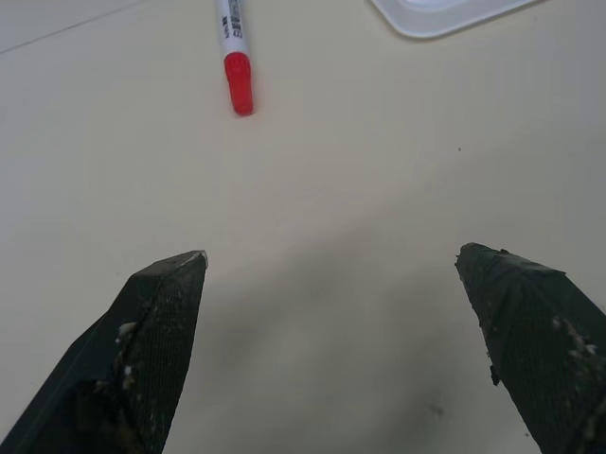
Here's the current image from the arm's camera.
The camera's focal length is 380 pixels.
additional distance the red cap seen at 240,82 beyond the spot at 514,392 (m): 0.117
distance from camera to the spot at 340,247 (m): 0.153
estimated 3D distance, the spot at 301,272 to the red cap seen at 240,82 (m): 0.110
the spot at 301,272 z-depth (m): 0.147
